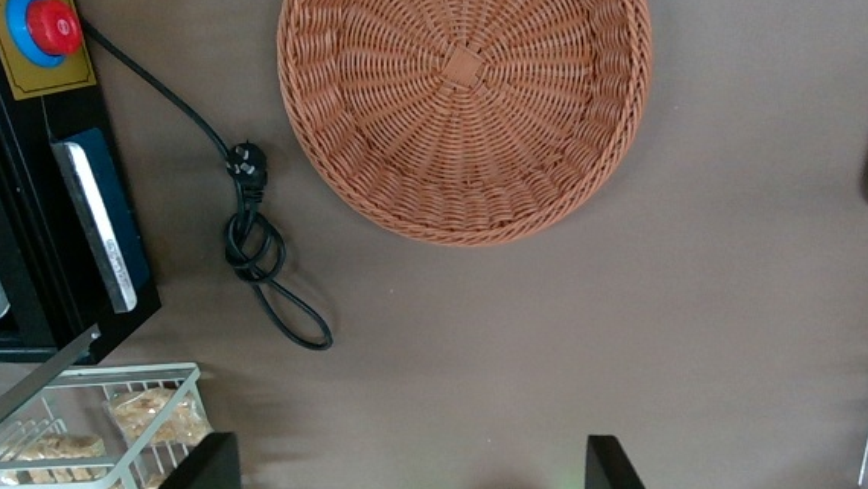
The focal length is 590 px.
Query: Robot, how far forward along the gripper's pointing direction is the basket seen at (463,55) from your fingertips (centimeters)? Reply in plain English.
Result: In the pointing direction, the distance still to close between the jaws and the basket seen at (463,55) is 35.9 centimeters.
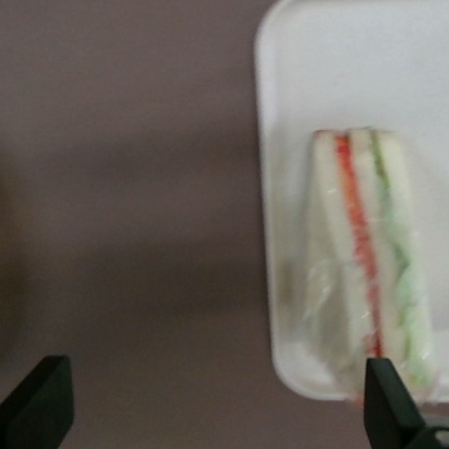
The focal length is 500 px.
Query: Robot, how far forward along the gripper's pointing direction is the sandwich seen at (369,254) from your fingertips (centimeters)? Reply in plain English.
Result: In the pointing direction, the distance still to close between the jaws and the sandwich seen at (369,254) is 10.0 centimeters.
